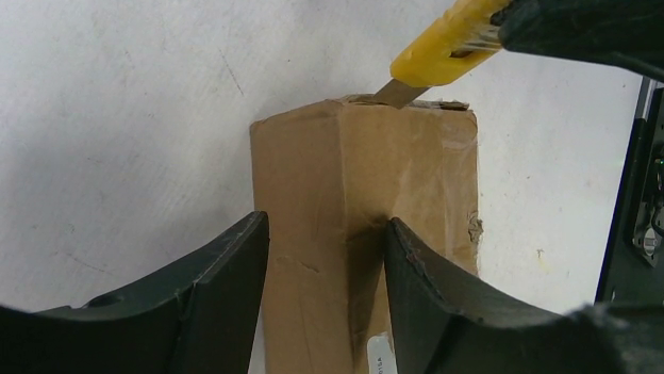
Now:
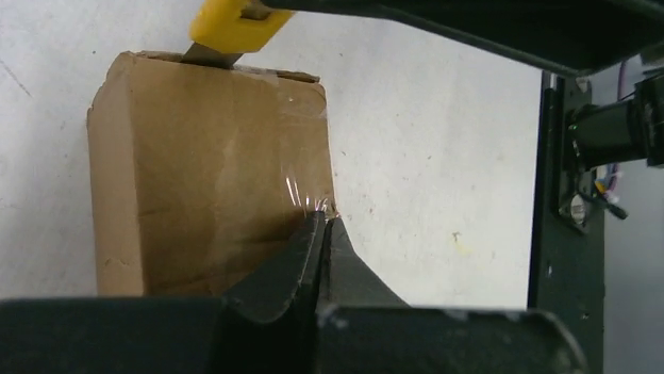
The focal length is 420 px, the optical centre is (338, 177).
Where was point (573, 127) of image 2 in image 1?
[659, 161]
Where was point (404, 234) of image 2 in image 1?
[499, 246]
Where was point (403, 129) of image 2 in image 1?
[511, 149]
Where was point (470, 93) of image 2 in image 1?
[571, 118]
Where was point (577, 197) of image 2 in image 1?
[651, 230]
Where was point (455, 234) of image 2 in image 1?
[539, 251]
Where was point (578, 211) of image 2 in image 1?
[649, 243]
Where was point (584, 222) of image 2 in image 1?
[653, 254]
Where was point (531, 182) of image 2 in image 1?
[611, 210]
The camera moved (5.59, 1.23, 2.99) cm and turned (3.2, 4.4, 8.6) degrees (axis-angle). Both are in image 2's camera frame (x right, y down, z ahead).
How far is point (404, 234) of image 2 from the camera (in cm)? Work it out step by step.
Same point in image 1: (499, 246)
Lens distortion: small
Without the rotation = (499, 246) rotated by (-3.2, -4.4, -8.6) degrees = (474, 246)
Shift in x = 474 - 404 = 70 px
Pixels from centre = 474 - 338 = 136 px
Depth = (focal length × move right - pixels from centre × move ahead) / shift = (420 × 5.59 - 136 × 2.99) / 70 = (2347.8 - 406.64) / 70 = 1941.16 / 70 = 27.7 cm
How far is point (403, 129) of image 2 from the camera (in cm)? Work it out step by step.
Same point in image 1: (511, 149)
Lens distortion: small
Without the rotation = (511, 149) rotated by (-3.2, -4.4, -8.6) degrees = (470, 150)
Shift in x = 470 - 403 = 67 px
Pixels from centre = 470 - 338 = 132 px
Depth = (focal length × move right - pixels from centre × move ahead) / shift = (420 × 5.59 - 132 × 2.99) / 67 = (2347.8 - 394.68) / 67 = 1953.12 / 67 = 29.2 cm
